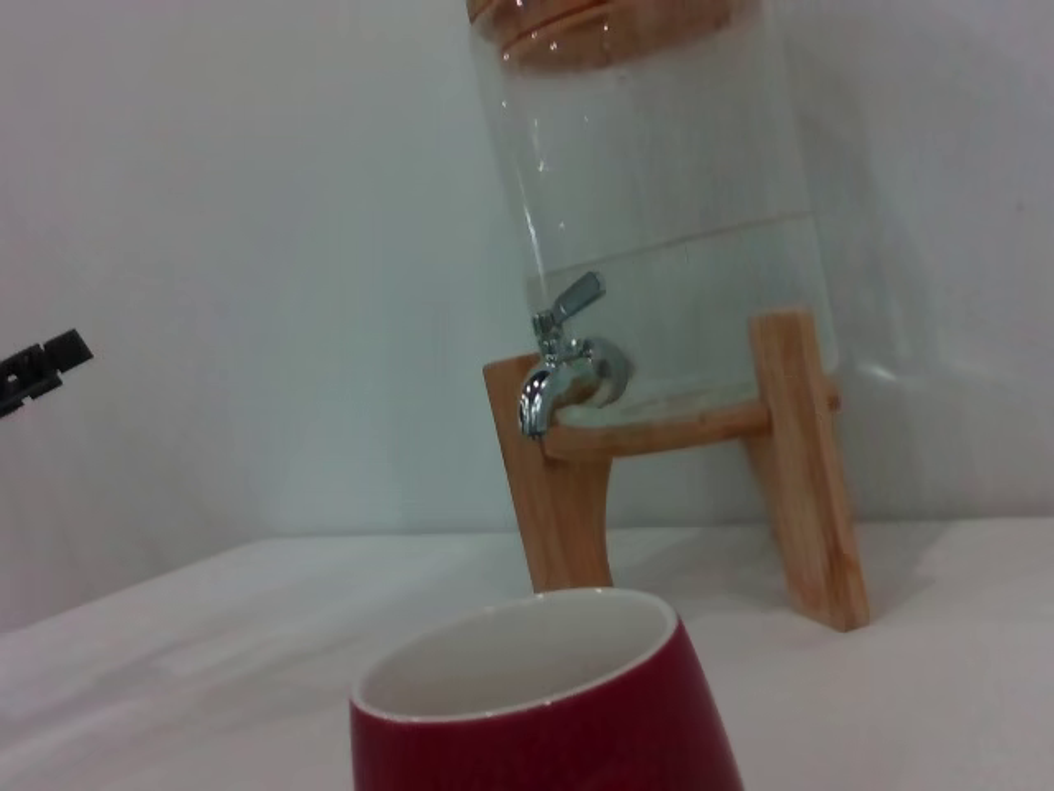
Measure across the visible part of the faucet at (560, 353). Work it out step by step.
True span ≈ 4.6 cm
Endpoints: (540, 313), (585, 403)
Apparent span = sqrt((585 - 540)^2 + (403 - 313)^2) = 101 px
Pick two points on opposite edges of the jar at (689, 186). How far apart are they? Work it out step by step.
True span ≈ 13.8 cm
Endpoints: (520, 219), (803, 165)
Apparent span = sqrt((803 - 520)^2 + (219 - 165)^2) = 288 px
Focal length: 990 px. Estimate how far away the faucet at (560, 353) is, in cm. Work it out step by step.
Depth = focal length * true span / apparent span = 990 * 4.6 / 101 = 45.1 cm
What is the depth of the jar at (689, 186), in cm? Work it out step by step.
Depth = focal length * true span / apparent span = 990 * 13.8 / 288 = 47.4 cm
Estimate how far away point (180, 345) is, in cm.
100.0
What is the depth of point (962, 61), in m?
0.506
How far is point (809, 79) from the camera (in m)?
0.554
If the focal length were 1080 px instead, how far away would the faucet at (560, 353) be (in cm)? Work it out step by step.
Depth = focal length * true span / apparent span = 1080 * 4.6 / 101 = 49.2 cm
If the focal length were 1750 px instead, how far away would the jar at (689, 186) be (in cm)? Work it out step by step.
Depth = focal length * true span / apparent span = 1750 * 13.8 / 288 = 83.9 cm
